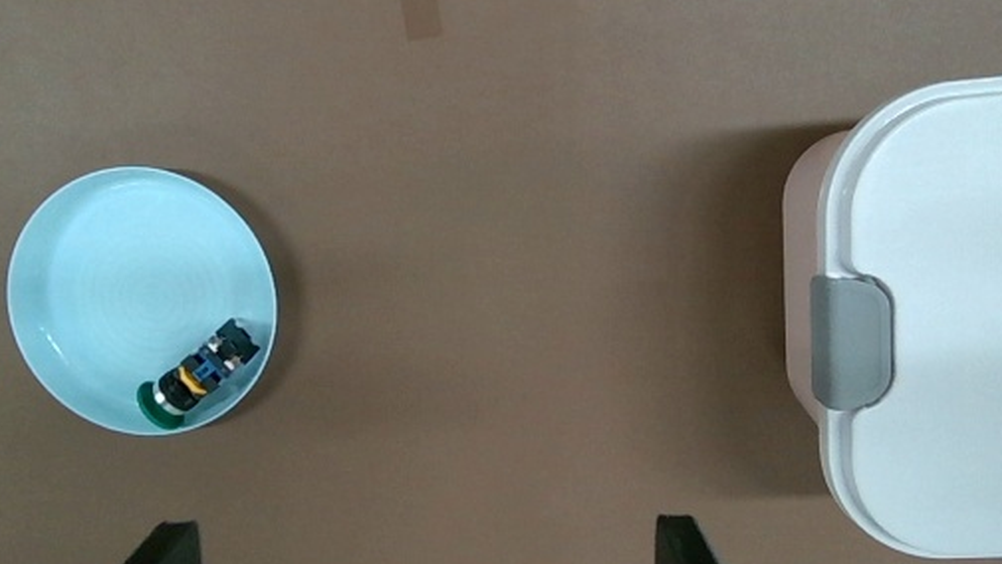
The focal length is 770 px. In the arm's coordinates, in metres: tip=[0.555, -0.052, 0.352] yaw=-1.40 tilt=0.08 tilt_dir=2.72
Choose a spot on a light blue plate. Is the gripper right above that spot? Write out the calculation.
Light blue plate: pixel (133, 261)
Where the gripper would land: (490, 252)
Gap right in the picture ≈ -0.249 m
Gap up in the picture ≈ -0.003 m
Picture right, in the arm's axes = (cos(yaw), sin(yaw)) = (cos(-1.40), sin(-1.40)) = (0.170, -0.985)
Picture up, in the arm's axes = (-sin(yaw), cos(yaw)) = (0.985, 0.170)
Move = gap right · picture right + gap up · picture up = -0.249 · (0.170, -0.985) + (-0.003) · (0.985, 0.170) = (-0.045, 0.245) m
New position = tip + move = (0.555, -0.052) + (-0.045, 0.245) = (0.510, 0.193) m
Distance to move = √((-0.045)² + 0.245²) = 0.249 m
Lined up (within 0.02 m)? 0.249 ≥ 0.02, so no
